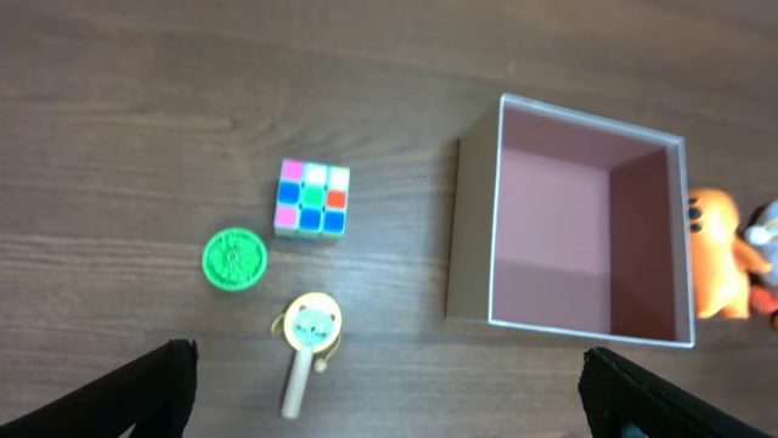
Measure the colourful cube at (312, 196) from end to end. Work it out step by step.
Real size ≈ 6.0 cm
Edges: (308, 236), (316, 163)
Size in the image = √((316 − 308)² + (236 − 163)²) = 73 px
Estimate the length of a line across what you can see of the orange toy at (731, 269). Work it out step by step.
Real size ≈ 12.8 cm
Edges: (726, 194), (735, 316)
Size in the image = √((735 − 726)² + (316 − 194)²) = 122 px
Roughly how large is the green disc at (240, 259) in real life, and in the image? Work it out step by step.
Real size ≈ 5.1 cm
Edges: (202, 259), (266, 259)
Size in the image = 266 − 202 = 64 px
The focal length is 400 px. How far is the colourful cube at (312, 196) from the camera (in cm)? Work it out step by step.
Depth = focal length × real size ÷ size in the image = 400 × 6.0 ÷ 73 = 32.9 cm
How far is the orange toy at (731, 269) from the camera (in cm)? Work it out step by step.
Depth = focal length × real size ÷ size in the image = 400 × 12.8 ÷ 122 = 42.0 cm
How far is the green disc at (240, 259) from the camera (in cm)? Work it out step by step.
Depth = focal length × real size ÷ size in the image = 400 × 5.1 ÷ 64 = 31.9 cm
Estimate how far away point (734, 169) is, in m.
0.507
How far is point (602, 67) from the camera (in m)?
0.492
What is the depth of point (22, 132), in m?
0.329
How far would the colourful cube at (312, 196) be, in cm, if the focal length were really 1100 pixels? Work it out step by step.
Depth = focal length × real size ÷ size in the image = 1100 × 6.0 ÷ 73 = 90.4 cm
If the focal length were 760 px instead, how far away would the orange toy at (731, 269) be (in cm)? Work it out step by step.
Depth = focal length × real size ÷ size in the image = 760 × 12.8 ÷ 122 = 79.7 cm
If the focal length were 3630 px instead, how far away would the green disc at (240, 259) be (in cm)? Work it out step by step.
Depth = focal length × real size ÷ size in the image = 3630 × 5.1 ÷ 64 = 289.3 cm
